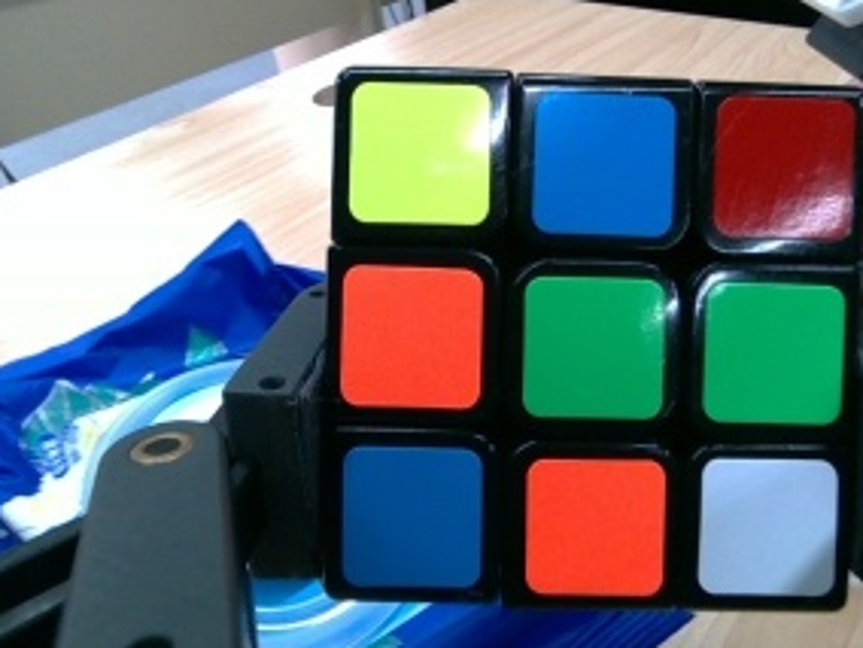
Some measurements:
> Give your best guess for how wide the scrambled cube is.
6 centimeters
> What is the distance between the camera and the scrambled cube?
8 centimeters
